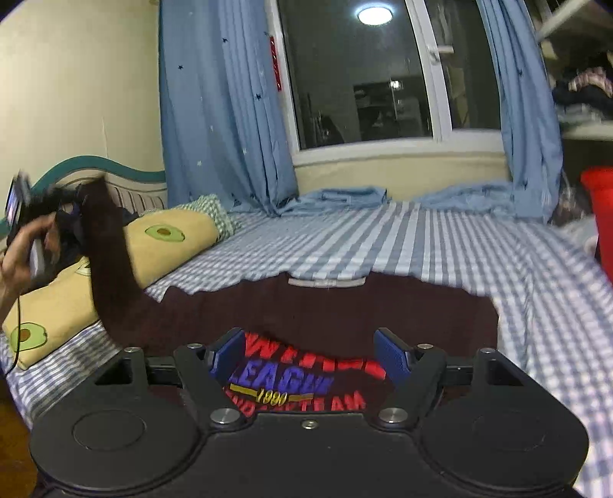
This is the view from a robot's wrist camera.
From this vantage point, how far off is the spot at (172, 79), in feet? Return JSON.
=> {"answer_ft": 4.5}
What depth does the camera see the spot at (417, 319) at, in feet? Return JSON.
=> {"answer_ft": 1.4}
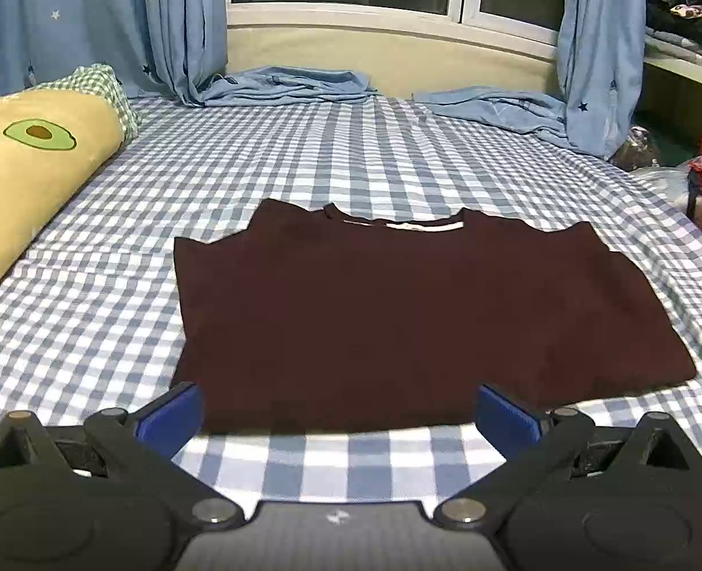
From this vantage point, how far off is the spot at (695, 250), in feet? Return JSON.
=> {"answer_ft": 2.0}
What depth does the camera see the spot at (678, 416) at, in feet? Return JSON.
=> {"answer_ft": 1.1}
